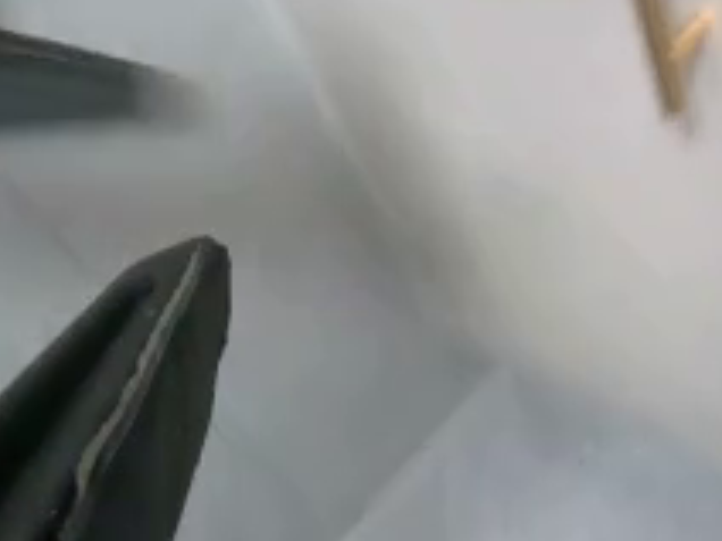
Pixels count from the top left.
Depth to the spot at (362,430), please.
1) 1.068 metres
2) 0.716 metres
=> 1
Which one's further back, the spot at (641,148) or the spot at (430,171)?
1) the spot at (430,171)
2) the spot at (641,148)
=> 1
What's the distance from my viewpoint to the spot at (601,8)?
1) 1.074 metres
2) 0.497 metres
3) 0.229 metres
4) 0.106 metres
=> 2
What's the range from the camera to the spot at (352,467)?
1) 0.505 metres
2) 1.077 metres
=> 2
